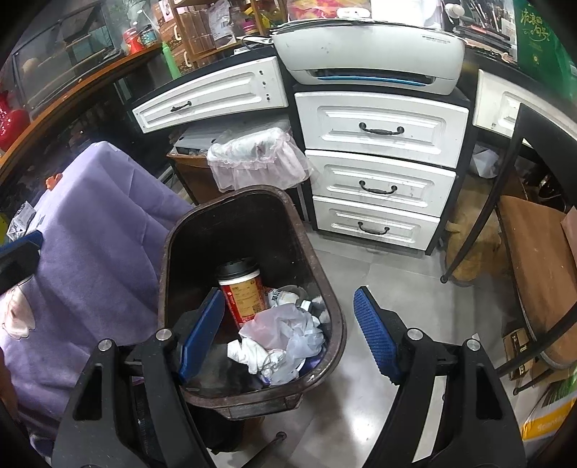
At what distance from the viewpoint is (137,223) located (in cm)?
32.2

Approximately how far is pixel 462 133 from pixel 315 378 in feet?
1.82

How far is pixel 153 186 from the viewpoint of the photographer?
0.41m

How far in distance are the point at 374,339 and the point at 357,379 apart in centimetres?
64.3

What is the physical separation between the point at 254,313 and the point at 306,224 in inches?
25.26

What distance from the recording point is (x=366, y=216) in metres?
0.70

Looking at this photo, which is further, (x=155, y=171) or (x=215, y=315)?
(x=155, y=171)

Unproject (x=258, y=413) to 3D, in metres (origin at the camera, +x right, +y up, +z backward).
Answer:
(-0.028, -0.166, -0.152)

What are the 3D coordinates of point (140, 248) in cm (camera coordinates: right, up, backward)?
(-26.2, -2.7, -32.6)

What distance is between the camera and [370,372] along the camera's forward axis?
1.825 feet

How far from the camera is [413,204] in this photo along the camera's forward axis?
1.899ft

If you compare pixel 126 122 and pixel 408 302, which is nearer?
pixel 408 302

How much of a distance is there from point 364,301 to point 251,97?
0.60 metres

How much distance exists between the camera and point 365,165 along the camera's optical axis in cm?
55.5

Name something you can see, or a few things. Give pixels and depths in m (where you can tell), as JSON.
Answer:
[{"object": "tissue", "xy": [252, 352]}, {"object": "bin", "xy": [249, 196], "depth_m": 0.349}, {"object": "cup", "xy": [241, 292], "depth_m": 0.378}, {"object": "grey floor", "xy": [390, 274], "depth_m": 0.752}]

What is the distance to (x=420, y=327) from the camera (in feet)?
1.97

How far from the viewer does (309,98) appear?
1.551 ft
